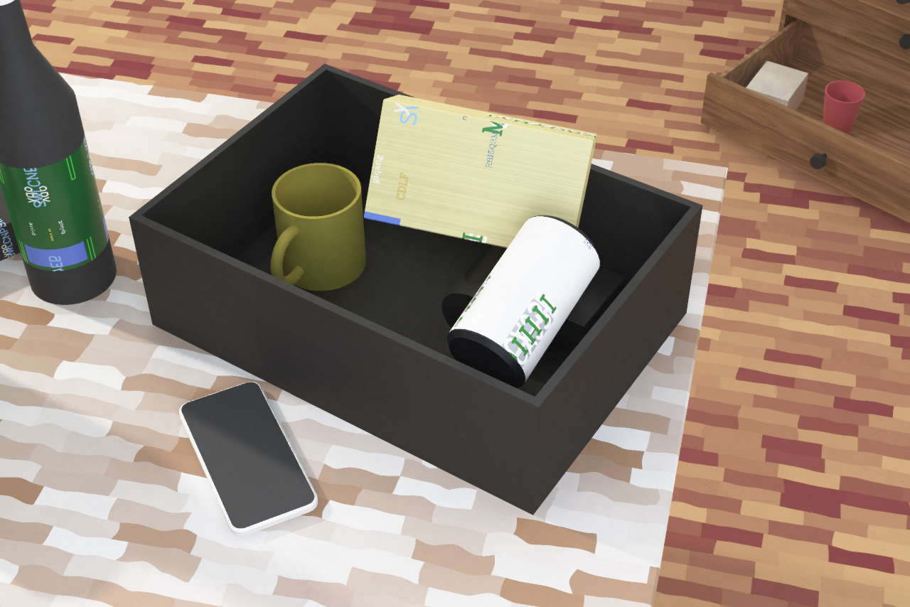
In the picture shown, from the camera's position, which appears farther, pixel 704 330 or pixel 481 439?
pixel 704 330

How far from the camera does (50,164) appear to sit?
109.5 cm

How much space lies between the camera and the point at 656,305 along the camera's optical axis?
3.593ft

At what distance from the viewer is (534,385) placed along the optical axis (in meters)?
1.118

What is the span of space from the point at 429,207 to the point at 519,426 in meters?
0.207

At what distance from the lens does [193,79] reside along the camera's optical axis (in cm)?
265.6

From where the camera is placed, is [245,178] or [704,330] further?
[704,330]

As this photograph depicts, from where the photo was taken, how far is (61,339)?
116.5cm

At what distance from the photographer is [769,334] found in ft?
7.001

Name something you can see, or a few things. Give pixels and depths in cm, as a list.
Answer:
- mug [318, 239]: 116.1 cm
- can [525, 300]: 98.3 cm

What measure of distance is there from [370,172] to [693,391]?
2.969 ft

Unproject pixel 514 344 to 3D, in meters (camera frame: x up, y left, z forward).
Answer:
(-0.029, -0.042, 0.970)

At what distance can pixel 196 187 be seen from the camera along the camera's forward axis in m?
1.145

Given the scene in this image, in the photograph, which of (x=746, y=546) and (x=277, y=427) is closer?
(x=277, y=427)

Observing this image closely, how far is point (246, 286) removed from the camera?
1059mm

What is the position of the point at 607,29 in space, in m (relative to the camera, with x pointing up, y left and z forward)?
(0.556, -0.309, 2.775)

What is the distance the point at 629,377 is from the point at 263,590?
0.339m

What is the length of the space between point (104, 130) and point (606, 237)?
0.541 meters
